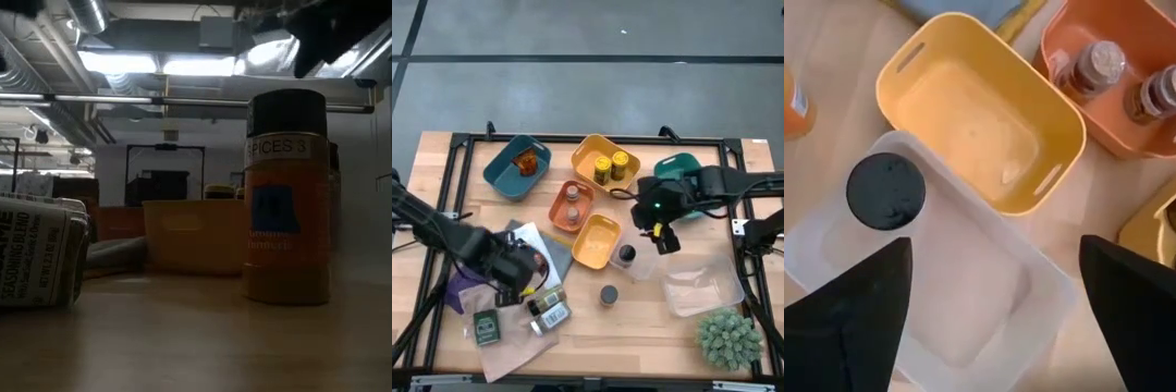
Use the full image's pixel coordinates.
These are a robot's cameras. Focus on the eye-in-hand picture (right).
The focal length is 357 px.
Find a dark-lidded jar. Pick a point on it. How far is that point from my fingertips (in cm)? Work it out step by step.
Where the fingertips would meet: pixel (995, 257), depth ~ 10.9 cm
Dark-lidded jar: pixel (885, 190), depth ~ 20.2 cm
Ahead = object depth - fingertip depth = 20.2 - 10.9 = 9.3 cm
Right of the fingertips ~ -5.3 cm
Down from the fingertips ~ -2.2 cm
Distance = sqrt(ahead**2 + right**2 + down**2) = sqrt(9.3**2 + (-5.3)**2 + (-2.2)**2) = 10.9 cm
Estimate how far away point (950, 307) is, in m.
0.311
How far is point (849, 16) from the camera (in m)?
0.322
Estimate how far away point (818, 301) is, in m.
0.067
